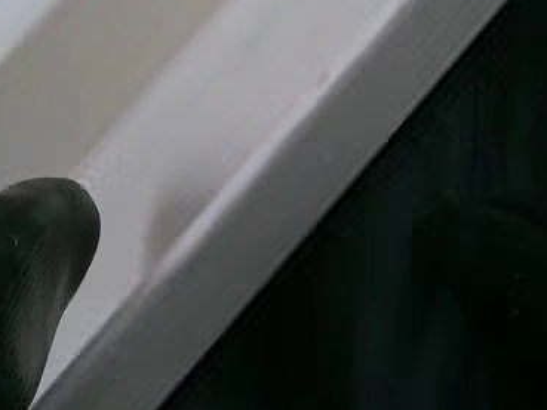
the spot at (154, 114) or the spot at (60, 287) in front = spot at (60, 287)
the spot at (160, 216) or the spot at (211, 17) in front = spot at (160, 216)
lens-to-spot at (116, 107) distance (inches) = 7.3
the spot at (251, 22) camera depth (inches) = 7.4
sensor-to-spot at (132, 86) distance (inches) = 7.4
